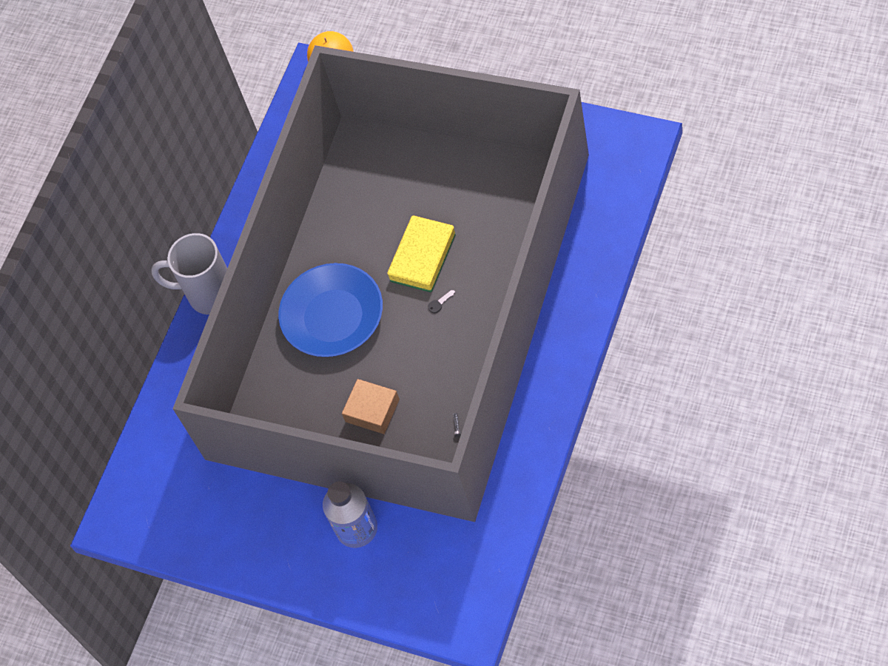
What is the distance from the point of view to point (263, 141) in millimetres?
2918

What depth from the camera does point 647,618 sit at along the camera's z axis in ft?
10.654

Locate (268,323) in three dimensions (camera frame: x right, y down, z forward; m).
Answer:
(-0.255, -0.013, 2.764)

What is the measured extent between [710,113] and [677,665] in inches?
43.69

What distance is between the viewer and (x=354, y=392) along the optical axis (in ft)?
8.725

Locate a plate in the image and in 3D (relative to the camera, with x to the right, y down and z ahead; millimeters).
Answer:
[330,309], at (-164, -34, 2755)

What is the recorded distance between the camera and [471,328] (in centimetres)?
271.2

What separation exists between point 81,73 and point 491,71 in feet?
2.832

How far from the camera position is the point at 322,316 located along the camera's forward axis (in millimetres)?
2752

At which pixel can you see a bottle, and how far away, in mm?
(349, 514), 2503 mm

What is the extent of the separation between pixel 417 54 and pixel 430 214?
112.4cm

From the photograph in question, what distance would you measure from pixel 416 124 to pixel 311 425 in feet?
1.653

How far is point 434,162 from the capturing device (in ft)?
9.354

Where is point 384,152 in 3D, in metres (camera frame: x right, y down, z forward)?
(-0.090, -0.272, 2.872)

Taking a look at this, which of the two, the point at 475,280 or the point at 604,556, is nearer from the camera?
the point at 475,280

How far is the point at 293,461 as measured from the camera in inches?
101.41

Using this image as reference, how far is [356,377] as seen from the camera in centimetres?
270.3

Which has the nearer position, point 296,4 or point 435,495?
point 435,495
